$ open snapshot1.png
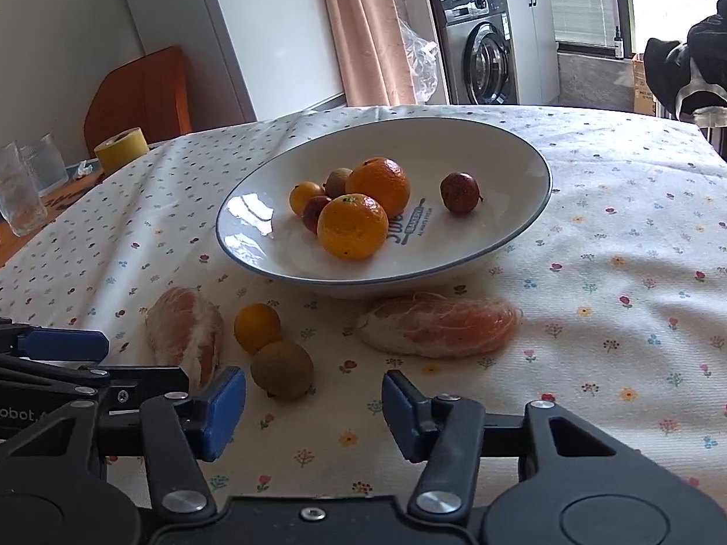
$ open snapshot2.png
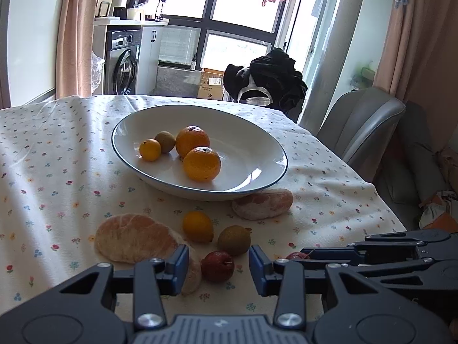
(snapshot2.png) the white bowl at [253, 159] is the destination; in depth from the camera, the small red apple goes farther
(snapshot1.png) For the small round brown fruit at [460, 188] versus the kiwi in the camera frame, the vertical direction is up.
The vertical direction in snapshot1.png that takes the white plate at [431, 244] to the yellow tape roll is up.
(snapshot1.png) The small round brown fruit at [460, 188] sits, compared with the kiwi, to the right in the photo.
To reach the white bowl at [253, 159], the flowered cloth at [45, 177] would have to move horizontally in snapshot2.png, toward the right.
